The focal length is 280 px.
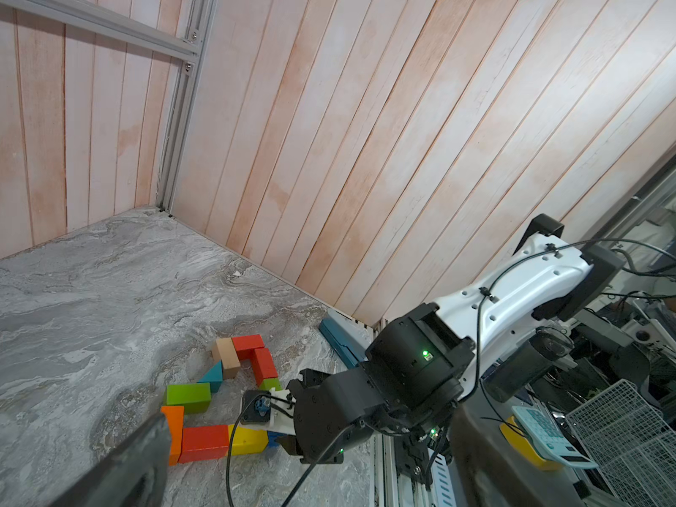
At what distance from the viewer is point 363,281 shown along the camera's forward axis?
2.769ft

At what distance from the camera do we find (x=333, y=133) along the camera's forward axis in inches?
27.51

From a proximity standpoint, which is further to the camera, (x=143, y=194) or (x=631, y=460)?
(x=631, y=460)

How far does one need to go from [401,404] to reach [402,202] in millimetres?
543

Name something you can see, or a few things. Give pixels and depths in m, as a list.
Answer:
- calculator (547, 432): 0.725 m

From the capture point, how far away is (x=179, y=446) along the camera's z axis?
0.333 meters

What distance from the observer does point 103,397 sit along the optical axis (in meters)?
0.350

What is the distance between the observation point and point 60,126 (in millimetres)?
433

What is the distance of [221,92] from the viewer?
26.75 inches

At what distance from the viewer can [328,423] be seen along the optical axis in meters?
0.260

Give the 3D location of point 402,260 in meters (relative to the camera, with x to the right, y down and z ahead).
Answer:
(0.173, 0.020, 0.810)

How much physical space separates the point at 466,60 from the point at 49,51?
73.6 cm

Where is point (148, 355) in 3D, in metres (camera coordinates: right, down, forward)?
(-0.304, 0.154, 0.423)

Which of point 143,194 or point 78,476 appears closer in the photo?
point 78,476

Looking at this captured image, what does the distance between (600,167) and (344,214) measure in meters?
0.572

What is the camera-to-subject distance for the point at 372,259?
816 mm

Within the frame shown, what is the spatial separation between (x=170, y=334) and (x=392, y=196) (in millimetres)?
578
